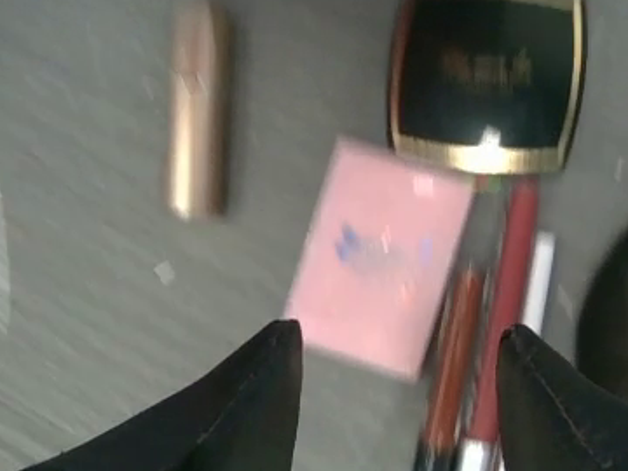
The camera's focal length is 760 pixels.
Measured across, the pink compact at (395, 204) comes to 5.3 centimetres.
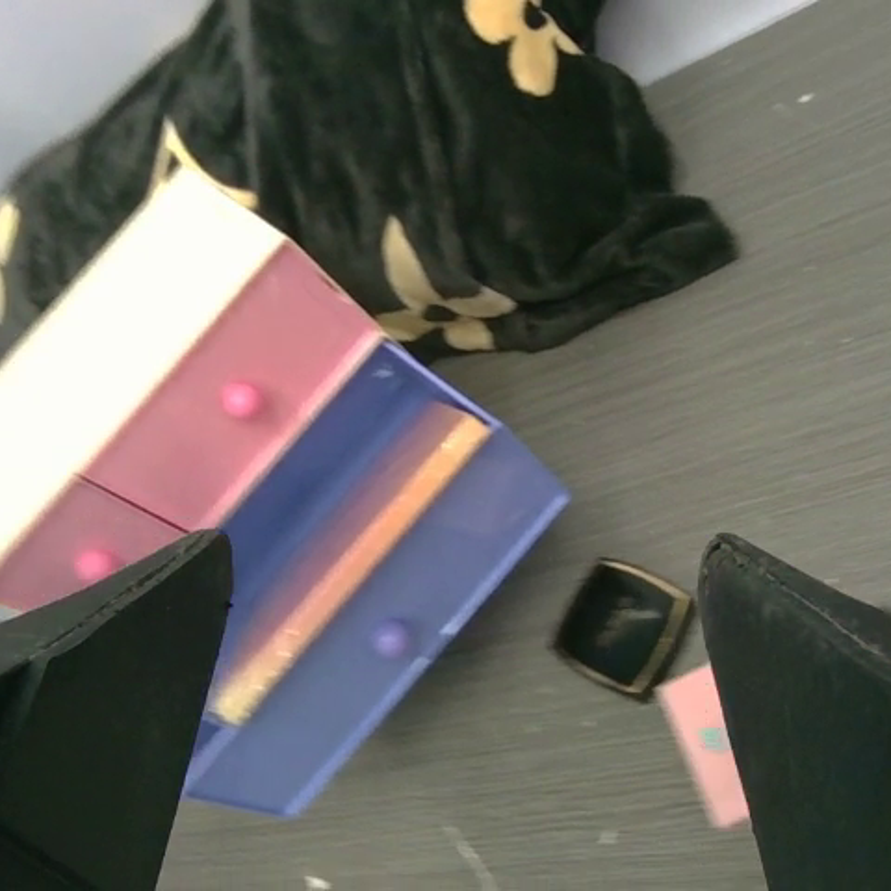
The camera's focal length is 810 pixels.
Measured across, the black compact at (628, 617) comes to 6.6 centimetres.
